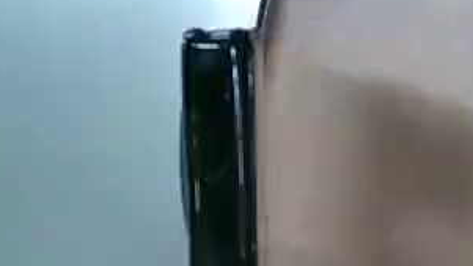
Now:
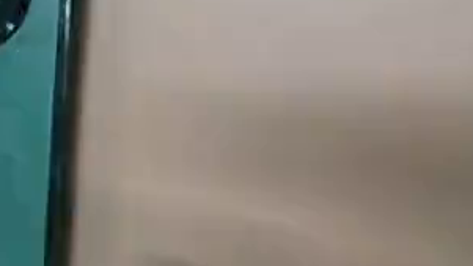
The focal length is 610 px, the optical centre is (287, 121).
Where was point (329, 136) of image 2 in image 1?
out of view
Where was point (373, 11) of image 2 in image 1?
out of view
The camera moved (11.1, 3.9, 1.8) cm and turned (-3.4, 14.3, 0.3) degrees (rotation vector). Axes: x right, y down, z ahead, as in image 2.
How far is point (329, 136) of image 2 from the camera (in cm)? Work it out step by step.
In image 1: out of view, so can't triangulate
Depth by eye: about 19.5 cm
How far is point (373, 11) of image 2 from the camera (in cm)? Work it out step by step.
In image 1: out of view, so can't triangulate
Depth by eye: about 18.7 cm
